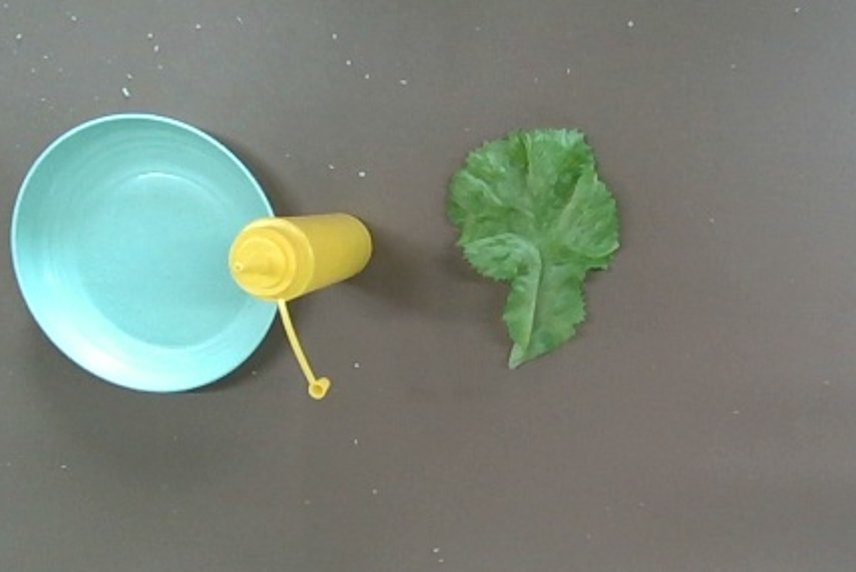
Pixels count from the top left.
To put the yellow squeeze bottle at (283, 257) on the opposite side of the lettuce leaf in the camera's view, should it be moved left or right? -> Right.
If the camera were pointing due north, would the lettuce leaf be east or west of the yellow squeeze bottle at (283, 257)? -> East.
